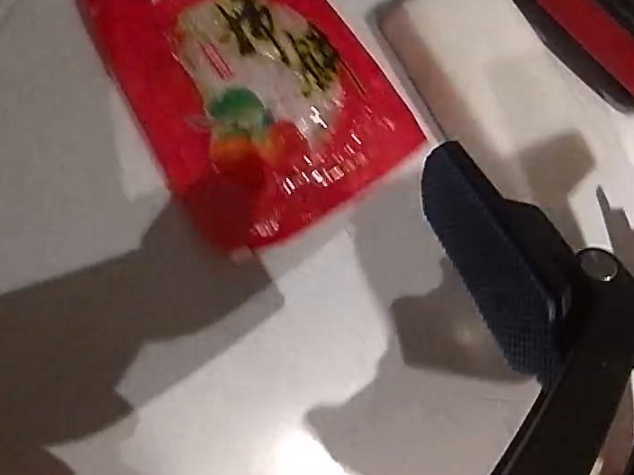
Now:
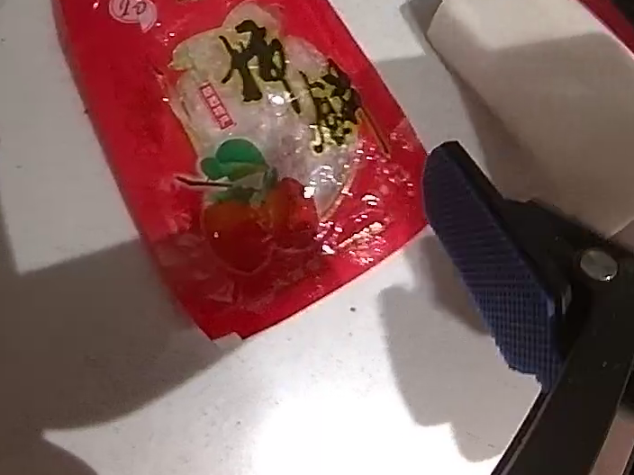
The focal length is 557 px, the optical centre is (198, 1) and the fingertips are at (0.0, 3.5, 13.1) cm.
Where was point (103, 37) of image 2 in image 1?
[118, 10]
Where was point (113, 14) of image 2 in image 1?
out of view
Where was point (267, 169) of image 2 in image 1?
[264, 110]
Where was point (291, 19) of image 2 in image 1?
out of view
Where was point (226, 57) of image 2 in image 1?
[223, 21]
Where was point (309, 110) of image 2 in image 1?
[296, 62]
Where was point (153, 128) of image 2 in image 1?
[165, 81]
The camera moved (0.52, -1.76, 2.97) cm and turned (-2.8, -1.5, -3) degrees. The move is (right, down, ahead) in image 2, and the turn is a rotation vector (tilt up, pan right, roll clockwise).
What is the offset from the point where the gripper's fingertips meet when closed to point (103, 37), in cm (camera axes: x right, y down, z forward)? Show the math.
Same point in image 1: (118, 10)
Lens distortion: small
Without the rotation = (118, 10) rotated by (2.8, 1.5, 3) degrees = (133, -21)
Shift in y = -21 - 37 = -58 px
Pixels from centre = -21 - 1 = -22 px
Depth = (focal length · move down - pixels from centre · move ahead) / shift = (557 · (-1.76) - (-22) · 2.97) / (-58) = (-980.32 - (-65.34)) / (-58) = -914.98 / (-58) = 15.8 cm
Right of the camera = (x - centre x) · depth / focal length = (103 - 198) · 15.8 / 557 = -2.7 cm
Down from the camera = (y - centre y) · depth / focal length = (37 - 1) · 15.8 / 557 = 1.0 cm
Offset = (right, down, depth) - fingertips = (-2.7, 1.0, 15.8) - (0.0, 3.5, 13.1) = (-2.7, -2.5, 2.7) cm
Between the fingers? no
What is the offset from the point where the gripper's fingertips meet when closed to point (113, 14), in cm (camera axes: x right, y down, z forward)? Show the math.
Same point in image 1: out of view, so can't triangulate
Estimated depth ≈ 15.6 cm
Right of the camera = (x - centre x) · depth / focal length = (113 - 198) · 15.6 / 557 = -2.4 cm
Down from the camera = (y - centre y) · depth / focal length = (14 - 1) · 15.6 / 557 = 0.4 cm
Offset = (right, down, depth) - fingertips = (-2.4, 0.4, 15.6) - (0.0, 3.5, 13.1) = (-2.4, -3.1, 2.5) cm
Between the fingers? no
